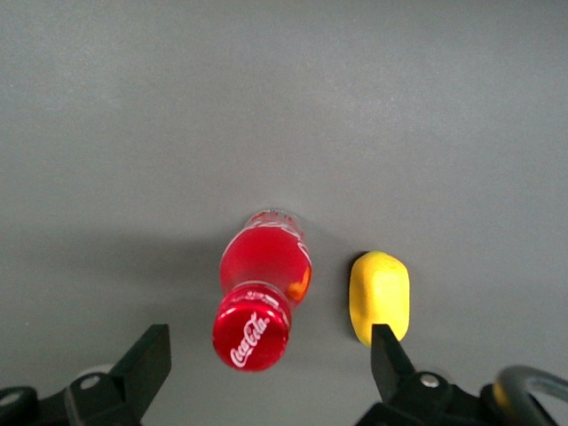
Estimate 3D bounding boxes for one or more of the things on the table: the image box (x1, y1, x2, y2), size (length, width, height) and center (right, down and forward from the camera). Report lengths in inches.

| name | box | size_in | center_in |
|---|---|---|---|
| red coca-cola bottle | [213, 209, 312, 371] | [1.7, 1.6, 7.3] | [-0.4, 0.9, 8.1] |

